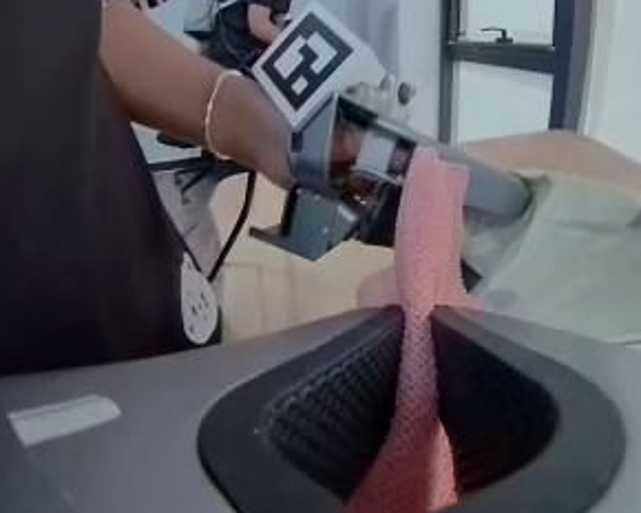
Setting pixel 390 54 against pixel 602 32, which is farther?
pixel 390 54

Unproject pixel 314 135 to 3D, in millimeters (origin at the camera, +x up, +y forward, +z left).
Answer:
(66, 182, 5)

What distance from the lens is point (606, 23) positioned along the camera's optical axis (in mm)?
599

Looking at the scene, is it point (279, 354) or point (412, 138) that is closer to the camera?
point (279, 354)

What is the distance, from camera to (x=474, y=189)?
171mm

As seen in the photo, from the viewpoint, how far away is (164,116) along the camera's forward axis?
241 millimetres

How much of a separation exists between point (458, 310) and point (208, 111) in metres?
0.211

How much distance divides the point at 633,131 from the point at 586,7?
0.441 metres

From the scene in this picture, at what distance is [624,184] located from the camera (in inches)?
15.15

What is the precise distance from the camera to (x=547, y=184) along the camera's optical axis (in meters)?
0.157

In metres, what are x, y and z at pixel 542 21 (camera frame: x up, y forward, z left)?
(0.842, 0.833, -0.805)

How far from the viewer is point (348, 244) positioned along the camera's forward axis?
396 millimetres

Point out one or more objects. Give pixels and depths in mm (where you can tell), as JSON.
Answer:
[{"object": "umbrella", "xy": [635, 275]}, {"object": "cloth", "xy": [418, 341], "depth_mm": 107}]

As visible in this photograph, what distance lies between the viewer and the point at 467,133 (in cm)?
160.4

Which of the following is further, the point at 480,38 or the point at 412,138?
the point at 480,38

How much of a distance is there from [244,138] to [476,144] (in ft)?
1.823

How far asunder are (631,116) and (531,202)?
101.5cm

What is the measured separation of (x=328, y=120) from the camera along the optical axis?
0.176 m
